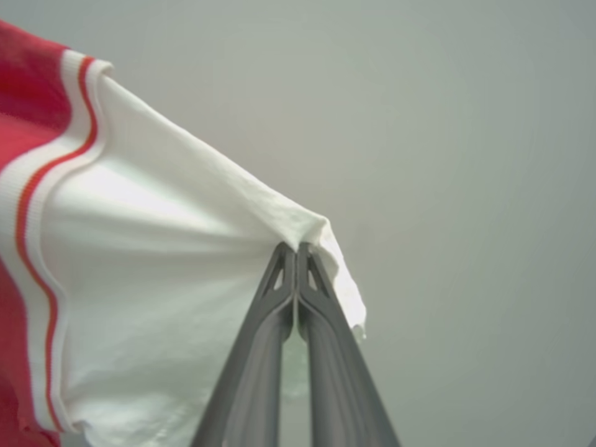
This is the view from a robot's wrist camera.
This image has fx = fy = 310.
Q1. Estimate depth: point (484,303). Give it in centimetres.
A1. Around 29.4 cm.

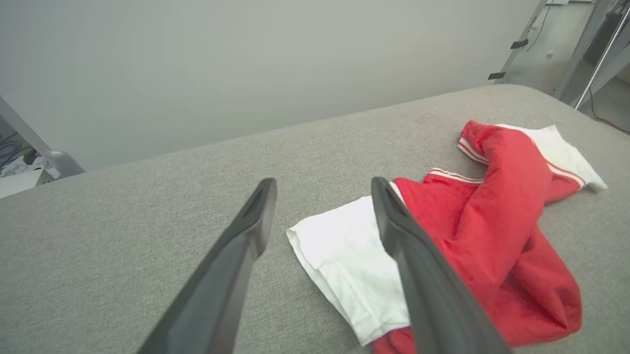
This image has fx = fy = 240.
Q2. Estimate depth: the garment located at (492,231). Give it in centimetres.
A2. Around 19.3 cm.

